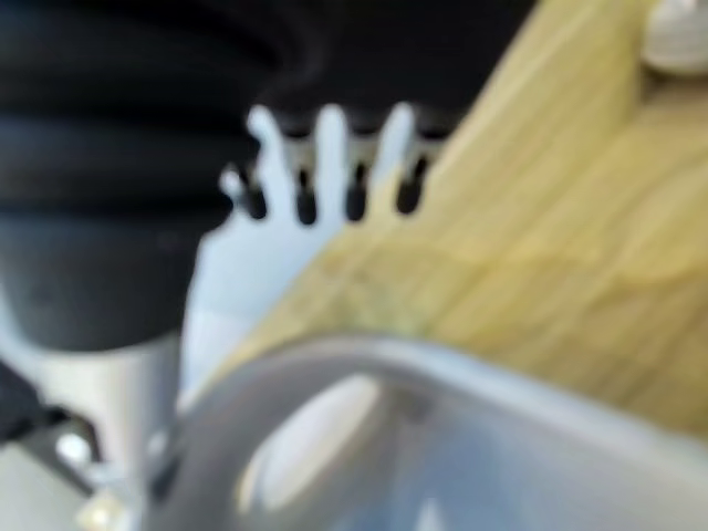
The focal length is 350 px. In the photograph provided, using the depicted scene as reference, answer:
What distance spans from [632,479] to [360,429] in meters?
0.098

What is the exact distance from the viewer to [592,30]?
20.3cm

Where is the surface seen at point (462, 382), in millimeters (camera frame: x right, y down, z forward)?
(42, 34, 118)

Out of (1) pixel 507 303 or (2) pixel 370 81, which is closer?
(2) pixel 370 81

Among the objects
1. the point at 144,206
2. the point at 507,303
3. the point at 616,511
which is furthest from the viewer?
the point at 507,303

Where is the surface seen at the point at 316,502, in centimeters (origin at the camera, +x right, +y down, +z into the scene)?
(-0.9, 9.9, 15.7)

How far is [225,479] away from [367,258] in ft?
0.427

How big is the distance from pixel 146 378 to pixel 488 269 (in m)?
0.165

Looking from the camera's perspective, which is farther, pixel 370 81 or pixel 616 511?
pixel 616 511

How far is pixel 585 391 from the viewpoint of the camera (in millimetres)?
150

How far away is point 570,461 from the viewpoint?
0.116 m

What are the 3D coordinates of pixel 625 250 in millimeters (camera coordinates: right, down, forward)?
(139, -15, 169)

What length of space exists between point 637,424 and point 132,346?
13.7 cm

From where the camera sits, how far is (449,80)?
0.241ft

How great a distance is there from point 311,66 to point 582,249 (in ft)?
0.568

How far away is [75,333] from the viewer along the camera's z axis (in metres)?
0.075

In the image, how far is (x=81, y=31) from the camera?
0.040 metres

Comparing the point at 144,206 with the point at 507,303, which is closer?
the point at 144,206

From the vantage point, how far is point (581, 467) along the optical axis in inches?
4.47

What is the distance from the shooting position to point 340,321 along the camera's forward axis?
19.2cm

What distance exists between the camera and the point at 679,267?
156mm

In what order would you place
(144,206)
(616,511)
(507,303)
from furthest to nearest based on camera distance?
(507,303)
(616,511)
(144,206)

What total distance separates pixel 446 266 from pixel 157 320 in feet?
0.501
